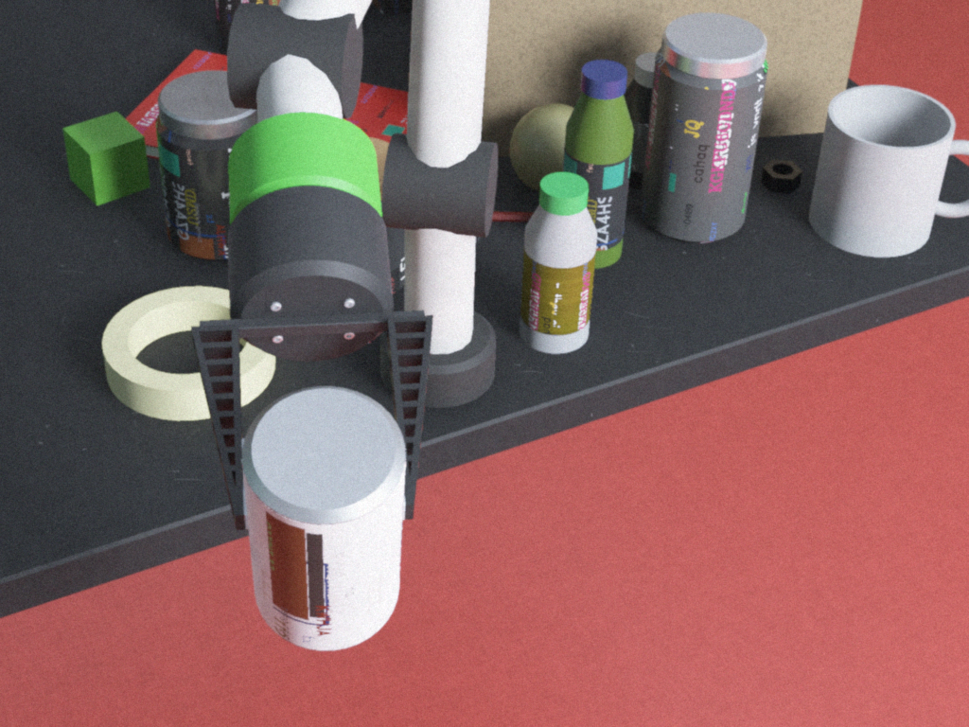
**Question:** How far would I have to move to get from the nut @ (782, 176) to the bottle @ (558, 267) in a straight line, in millimetres? Answer in a sentence.
**Answer:** It comes to 275 mm.

**Question:** Which lies at the greater depth: the bottle @ (558, 267) or the nut @ (782, 176)? Answer in a sentence.
**Answer:** It's the nut.

**Question:** How far from pixel (734, 218) is pixel (699, 115), in millimetres? Answer in a sentence.
**Answer:** I get 96 mm.

**Question:** I need the actual distance from pixel (874, 77) to pixel (902, 219), not the on-screen one. (in millimetres) Tell me briefly.
**Answer:** ~1776 mm

**Question:** distance from camera to pixel (734, 218), in millimetres? Tell me briefly.
**Answer:** Depth: 1197 mm.

**Question:** Need to know the nearer one: pixel (874, 77) or pixel (902, 219). Tell me briefly.
**Answer:** Pixel (902, 219), I think.

